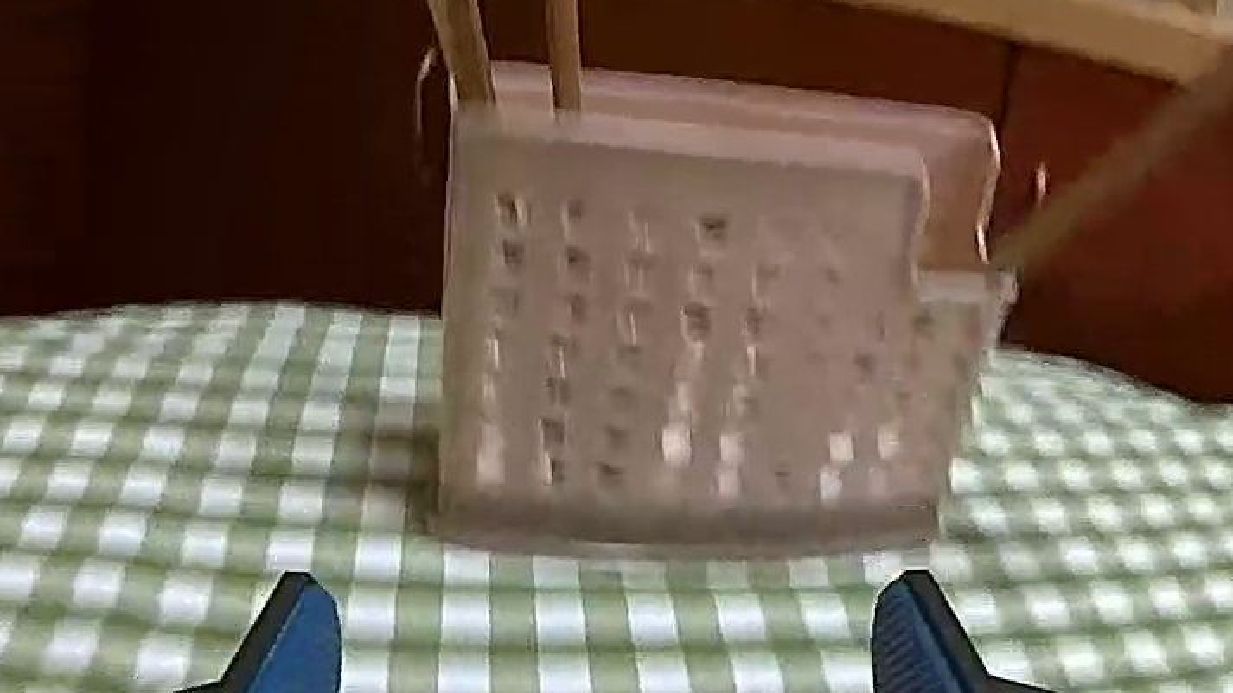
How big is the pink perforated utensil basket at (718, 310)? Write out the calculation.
Physical size: about 15.4 cm
Edge pixels: (712, 554), (738, 86)
Size in the image = sqrt((738 - 712)^2 + (554 - 86)^2) = 469 px
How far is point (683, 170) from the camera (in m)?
0.29
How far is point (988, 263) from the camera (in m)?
0.33
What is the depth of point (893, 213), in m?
0.30
